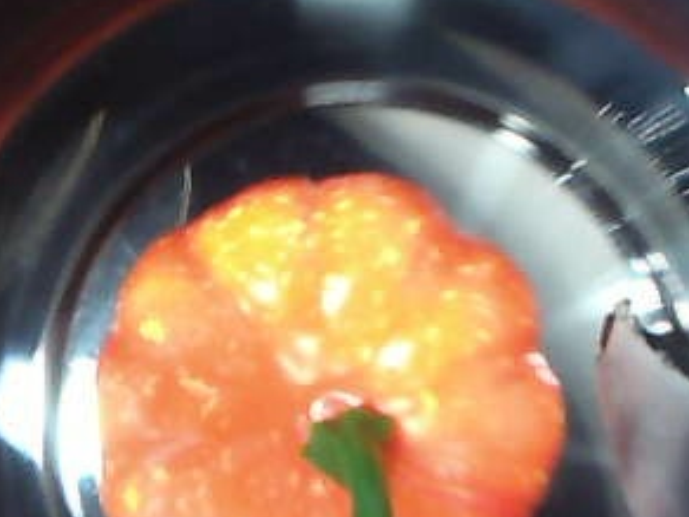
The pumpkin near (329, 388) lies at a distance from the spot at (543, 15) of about 9.6 centimeters.
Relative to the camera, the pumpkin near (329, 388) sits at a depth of 15.5 centimeters.
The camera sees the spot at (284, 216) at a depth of 16.1 centimeters.
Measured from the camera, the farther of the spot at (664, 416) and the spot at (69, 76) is the spot at (69, 76).
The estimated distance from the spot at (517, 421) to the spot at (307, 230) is 4.0 centimeters.
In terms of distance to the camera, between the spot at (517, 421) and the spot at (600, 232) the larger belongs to the spot at (600, 232).
